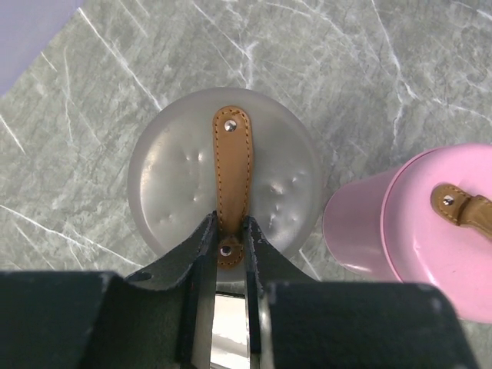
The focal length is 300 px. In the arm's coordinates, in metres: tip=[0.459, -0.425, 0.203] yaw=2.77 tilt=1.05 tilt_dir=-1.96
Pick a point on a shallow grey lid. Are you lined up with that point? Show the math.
Shallow grey lid: at (171, 172)
Spot straight below the gripper: (233, 222)
Gap right in the image: about -0.031 m
Gap up in the image: about 0.024 m
Image right, in the arm's axes = (cos(yaw), sin(yaw)) = (cos(2.77), sin(2.77)) = (-0.932, 0.363)
Image up, in the arm's axes = (-sin(yaw), cos(yaw)) = (-0.363, -0.932)
Move = gap right * image right + gap up * image up = -0.031 * (-0.932, 0.363) + 0.024 * (-0.363, -0.932) = (0.020, -0.034) m
Target = tip + move = (0.459, -0.425) + (0.020, -0.034) = (0.479, -0.459) m
Distance to move = sqrt(0.020^2 + (-0.034)^2) = 0.039 m
Lined up (within 0.02 m)? 0.039 >= 0.02, so no
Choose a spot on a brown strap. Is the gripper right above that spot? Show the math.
Brown strap: at (463, 209)
Spot straight below the gripper: (233, 222)
Gap right in the image: about 0.127 m
Gap up in the image: about 0.009 m
Image right, in the arm's axes = (cos(yaw), sin(yaw)) = (cos(2.77), sin(2.77)) = (-0.932, 0.363)
Image up, in the arm's axes = (-sin(yaw), cos(yaw)) = (-0.363, -0.932)
Move = gap right * image right + gap up * image up = 0.127 * (-0.932, 0.363) + 0.009 * (-0.363, -0.932) = (-0.122, 0.038) m
Target = tip + move = (0.459, -0.425) + (-0.122, 0.038) = (0.337, -0.387) m
Distance to move = sqrt((-0.122)^2 + 0.038^2) = 0.128 m
Lined up (within 0.02 m)? 0.128 >= 0.02, so no
